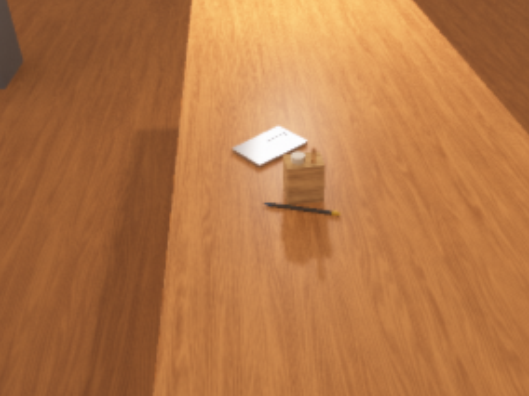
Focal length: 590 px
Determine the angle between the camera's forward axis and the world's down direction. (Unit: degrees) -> 54 deg
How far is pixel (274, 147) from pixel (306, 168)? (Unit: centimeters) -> 18.4cm
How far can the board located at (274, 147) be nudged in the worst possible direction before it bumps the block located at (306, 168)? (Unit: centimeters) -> 7.9cm
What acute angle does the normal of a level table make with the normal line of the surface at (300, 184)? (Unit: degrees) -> 90 deg
